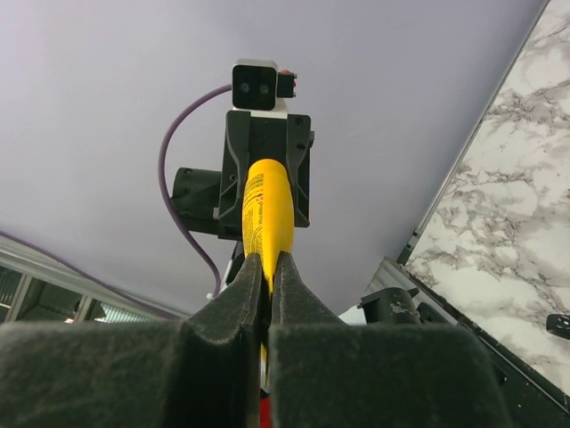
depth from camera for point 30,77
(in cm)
61.7

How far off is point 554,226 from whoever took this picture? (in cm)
45.3

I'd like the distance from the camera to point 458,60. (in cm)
71.3

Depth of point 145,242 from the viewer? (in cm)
71.1

